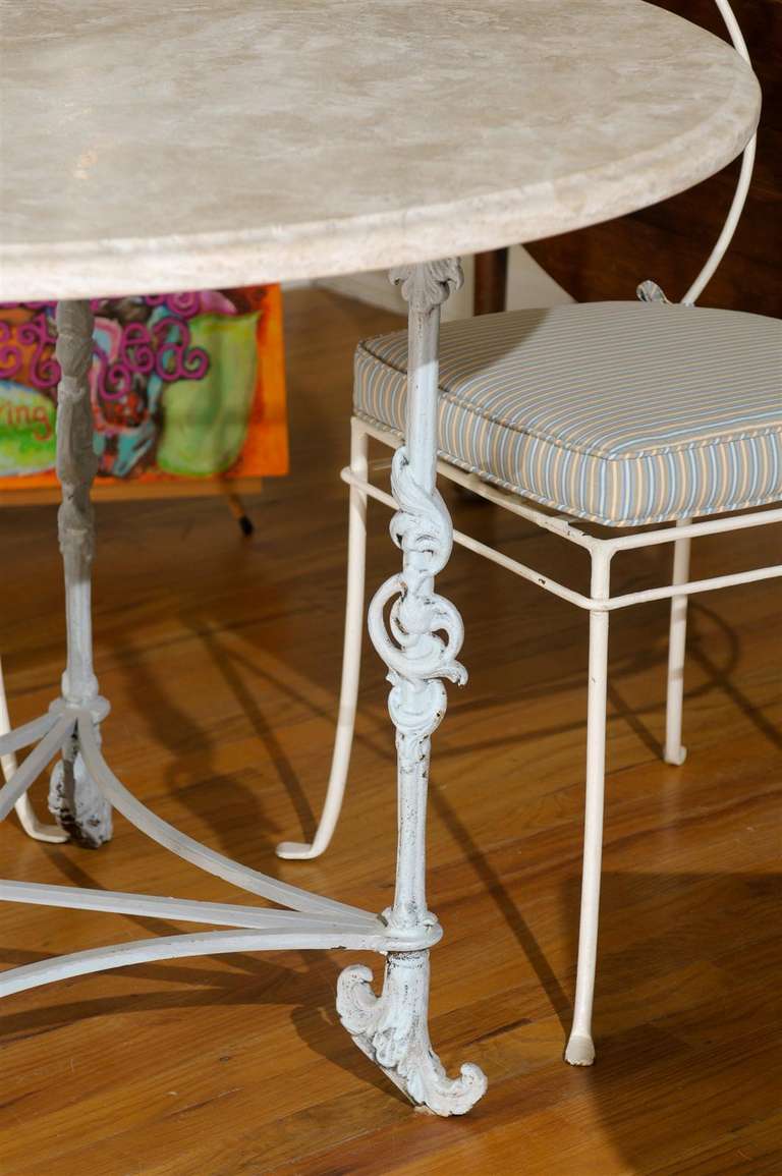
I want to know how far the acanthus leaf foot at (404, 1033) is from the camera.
2.10 m
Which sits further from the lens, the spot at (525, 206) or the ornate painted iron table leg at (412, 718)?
the ornate painted iron table leg at (412, 718)
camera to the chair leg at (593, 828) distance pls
2.15 m
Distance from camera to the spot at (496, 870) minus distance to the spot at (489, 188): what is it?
0.82 m
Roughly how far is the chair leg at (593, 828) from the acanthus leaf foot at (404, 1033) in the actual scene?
0.23 m
